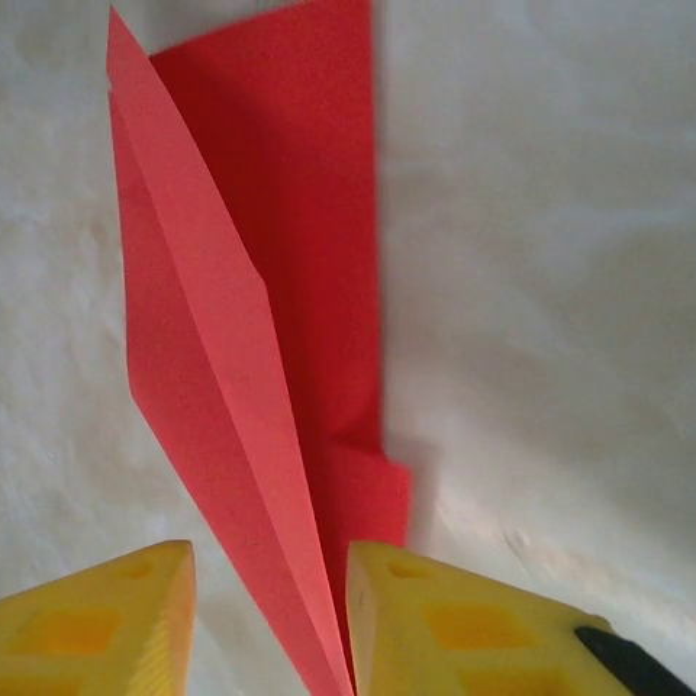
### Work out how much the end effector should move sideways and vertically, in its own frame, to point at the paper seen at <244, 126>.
Left: 0.006 metres, then up: 0.062 metres

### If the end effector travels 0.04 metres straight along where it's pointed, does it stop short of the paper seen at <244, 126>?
Yes

